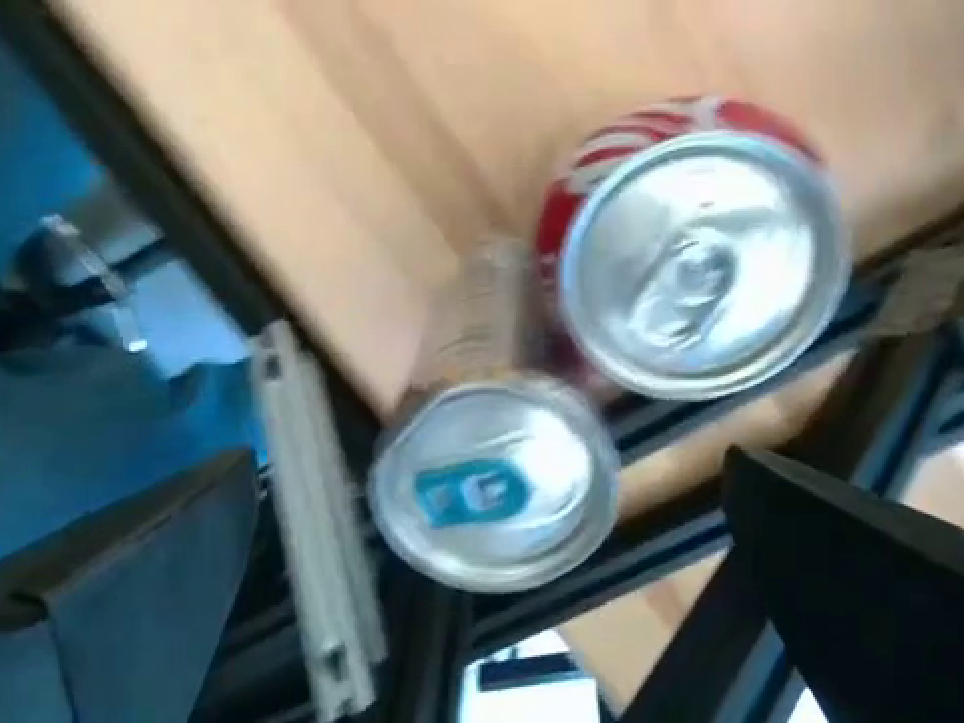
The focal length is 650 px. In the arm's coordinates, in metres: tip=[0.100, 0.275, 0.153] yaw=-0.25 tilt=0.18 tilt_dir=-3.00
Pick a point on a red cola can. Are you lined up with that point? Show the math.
Red cola can: pixel (691, 227)
Where the gripper would land: (518, 396)
Error right in the picture ≈ 0.033 m
Error up in the picture ≈ 0.034 m
Picture right, in the arm's axes = (cos(yaw), sin(yaw)) = (cos(-0.25), sin(-0.25)) = (0.969, -0.247)
Picture up, in the arm's axes = (-sin(yaw), cos(yaw)) = (0.247, 0.969)
Move = error right × picture right + error up × picture up = 0.033 × (0.969, -0.247) + 0.034 × (0.247, 0.969) = (0.040, 0.025) m
Goal = tip + move = (0.100, 0.275) + (0.040, 0.025) = (0.140, 0.300) m
Distance to move = √(0.040² + 0.025²) = 0.047 m
Lined up (within 0.02 m)? 0.047 ≥ 0.02, so no
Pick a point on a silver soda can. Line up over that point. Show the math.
Silver soda can: pixel (495, 468)
Where the gripper would land: (518, 396)
Error right in the picture ≈ -0.003 m
Error up in the picture ≈ -0.015 m
Picture right, in the arm's axes = (cos(yaw), sin(yaw)) = (cos(-0.25), sin(-0.25)) = (0.969, -0.247)
Picture up, in the arm's axes = (-sin(yaw), cos(yaw)) = (0.247, 0.969)
Move = error right × picture right + error up × picture up = -0.003 × (0.969, -0.247) + (-0.015) × (0.247, 0.969) = (-0.007, -0.014) m
Goal = tip + move = (0.100, 0.275) + (-0.007, -0.014) = (0.093, 0.261) m
Distance to move = √((-0.007)² + (-0.014)²) = 0.016 m
Lined up before moving (within 0.02 m)? 0.016 < 0.02, so yes
